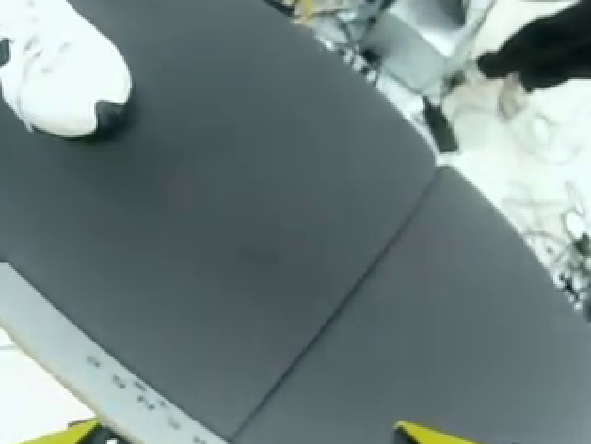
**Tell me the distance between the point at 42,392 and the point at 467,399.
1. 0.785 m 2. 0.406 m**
2. 0.406 m

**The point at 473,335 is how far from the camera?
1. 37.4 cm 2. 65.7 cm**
1. 37.4 cm

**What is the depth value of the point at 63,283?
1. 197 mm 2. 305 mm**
2. 305 mm

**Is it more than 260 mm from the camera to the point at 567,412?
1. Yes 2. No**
1. Yes

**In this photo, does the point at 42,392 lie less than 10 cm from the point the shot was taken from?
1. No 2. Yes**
1. No

